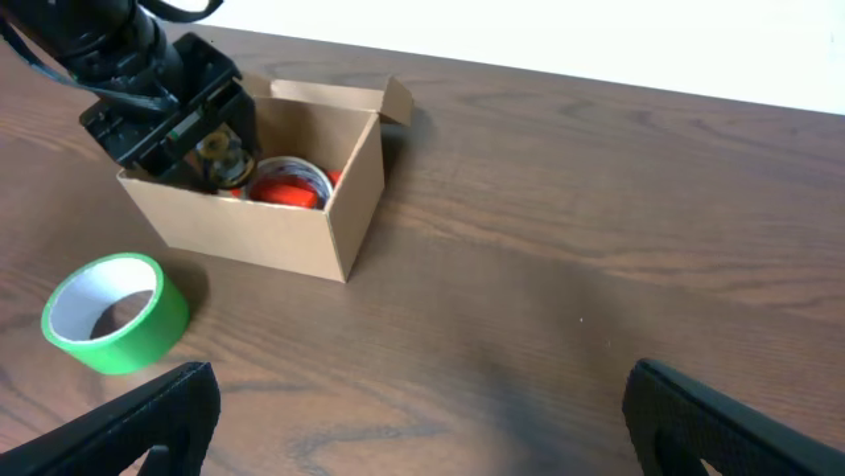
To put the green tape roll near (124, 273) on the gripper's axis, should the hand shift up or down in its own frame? Down.
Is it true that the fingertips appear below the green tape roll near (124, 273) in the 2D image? Yes.
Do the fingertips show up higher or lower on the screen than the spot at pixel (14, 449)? Higher.
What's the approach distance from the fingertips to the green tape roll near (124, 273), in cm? 25.4 cm.
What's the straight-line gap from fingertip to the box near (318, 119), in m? 0.374 m.
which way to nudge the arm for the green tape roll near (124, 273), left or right Left.
